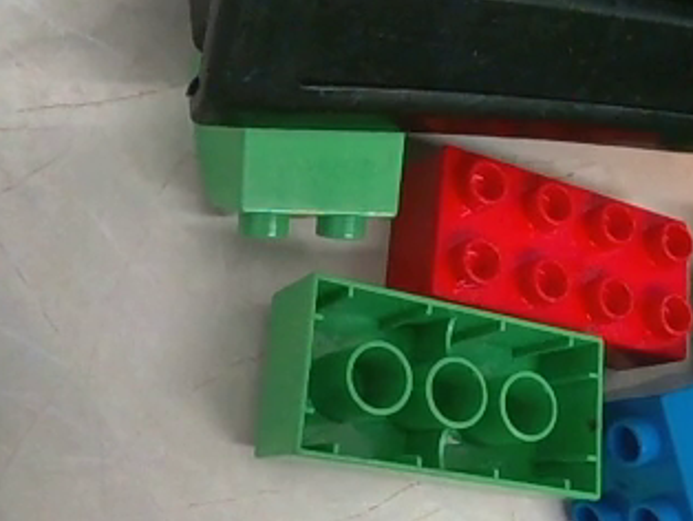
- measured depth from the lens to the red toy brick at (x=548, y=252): 179 millimeters
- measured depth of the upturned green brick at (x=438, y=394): 166 millimeters
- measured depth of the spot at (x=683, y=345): 191 millimeters
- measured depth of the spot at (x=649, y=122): 176 millimeters
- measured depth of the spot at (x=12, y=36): 159 millimeters
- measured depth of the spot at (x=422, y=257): 171 millimeters
